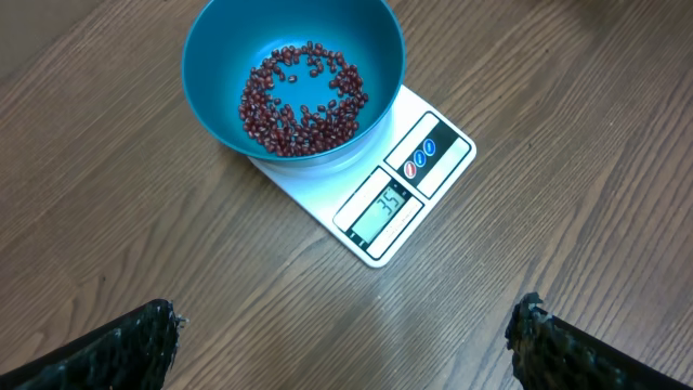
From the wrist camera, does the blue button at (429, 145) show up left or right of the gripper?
Right
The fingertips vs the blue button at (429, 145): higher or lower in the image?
Lower
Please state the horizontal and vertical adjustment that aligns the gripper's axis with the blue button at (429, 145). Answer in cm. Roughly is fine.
Right: 8 cm and down: 3 cm
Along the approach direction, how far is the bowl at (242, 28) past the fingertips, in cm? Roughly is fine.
~26 cm
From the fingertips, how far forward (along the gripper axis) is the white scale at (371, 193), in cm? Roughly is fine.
~21 cm
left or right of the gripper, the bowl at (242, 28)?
Left
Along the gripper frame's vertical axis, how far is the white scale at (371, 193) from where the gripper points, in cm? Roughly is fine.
Down: 6 cm
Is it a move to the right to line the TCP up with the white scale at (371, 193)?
Yes
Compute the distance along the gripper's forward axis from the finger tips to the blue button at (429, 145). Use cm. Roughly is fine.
~24 cm
